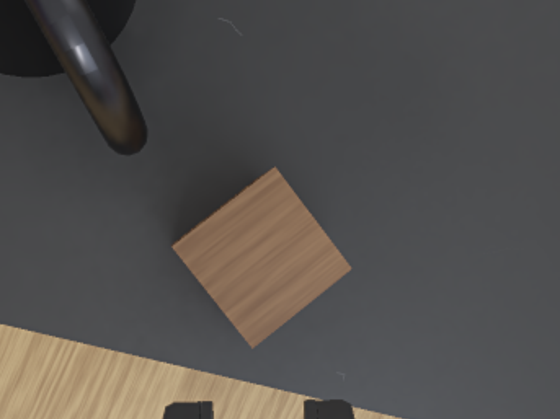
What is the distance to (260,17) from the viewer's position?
8.51 inches

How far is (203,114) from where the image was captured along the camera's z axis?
0.695 ft

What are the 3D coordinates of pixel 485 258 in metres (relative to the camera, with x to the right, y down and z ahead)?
(0.068, 0.017, 0.226)

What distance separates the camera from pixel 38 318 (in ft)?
0.659

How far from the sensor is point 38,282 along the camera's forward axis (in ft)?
0.660

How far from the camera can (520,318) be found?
22.7 centimetres

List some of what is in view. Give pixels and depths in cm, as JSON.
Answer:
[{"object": "cube", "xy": [262, 256], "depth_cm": 17.8}]

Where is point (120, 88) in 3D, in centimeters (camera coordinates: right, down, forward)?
(-3.1, -2.3, 13.2)

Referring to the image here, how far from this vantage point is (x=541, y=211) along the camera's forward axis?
23.0 centimetres

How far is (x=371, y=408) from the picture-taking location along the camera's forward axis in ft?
0.712

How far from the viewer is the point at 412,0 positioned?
0.737 feet
